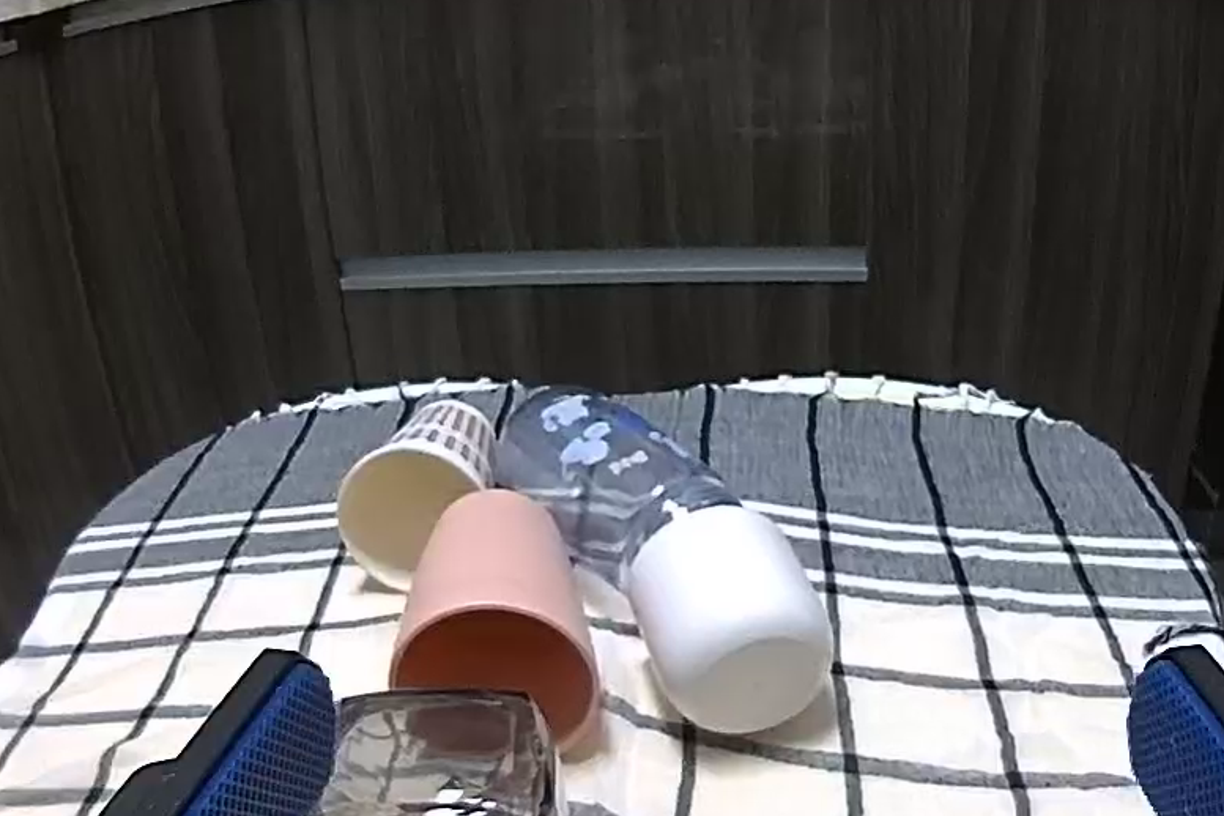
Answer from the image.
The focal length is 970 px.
If someone meant to list the pink cup and the white cap at (720, 594) from right to left but mistakenly went left to right, which would they name first, the white cap at (720, 594) or the pink cup?
A. the white cap
B. the pink cup
Answer:
B. the pink cup
If things can only be pushed leftward in the camera's view, which of the pink cup or the white cap at (720, 594) should be pushed to widen the gap between them?
A. the pink cup
B. the white cap
Answer:
A. the pink cup
